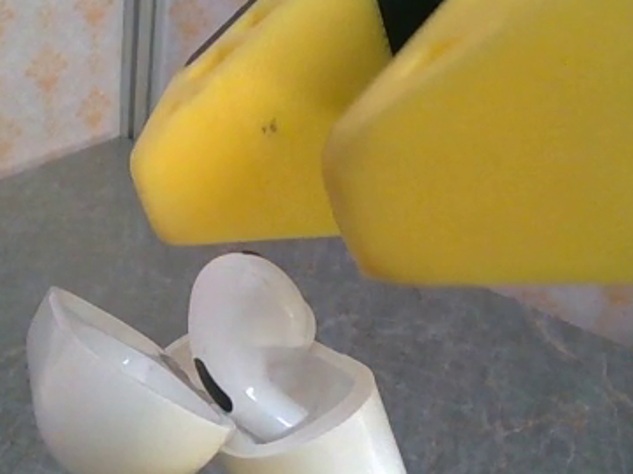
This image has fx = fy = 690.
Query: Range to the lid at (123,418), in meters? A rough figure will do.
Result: Looks like 0.07 meters.
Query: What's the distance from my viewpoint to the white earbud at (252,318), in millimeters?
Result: It's roughly 86 millimeters from the lens.
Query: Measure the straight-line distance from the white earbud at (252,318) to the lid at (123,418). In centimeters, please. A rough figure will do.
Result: That's roughly 2 centimeters.
